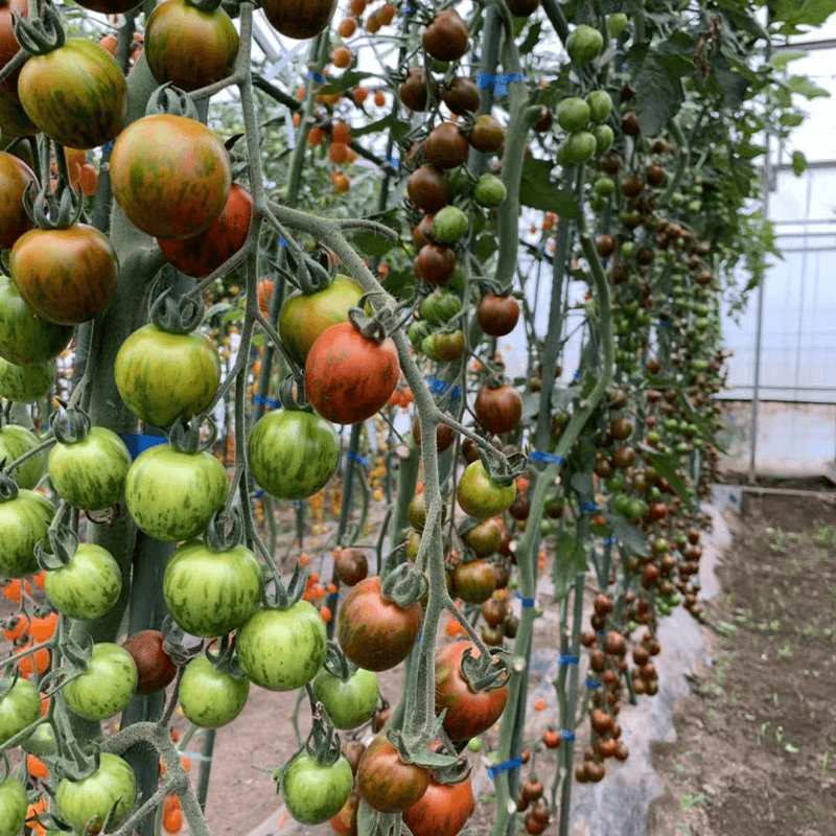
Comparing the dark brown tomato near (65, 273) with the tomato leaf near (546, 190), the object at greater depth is the tomato leaf.
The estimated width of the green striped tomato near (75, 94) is 3 cm.
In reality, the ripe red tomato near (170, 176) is 3 cm wide.
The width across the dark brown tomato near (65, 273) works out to 3 cm.
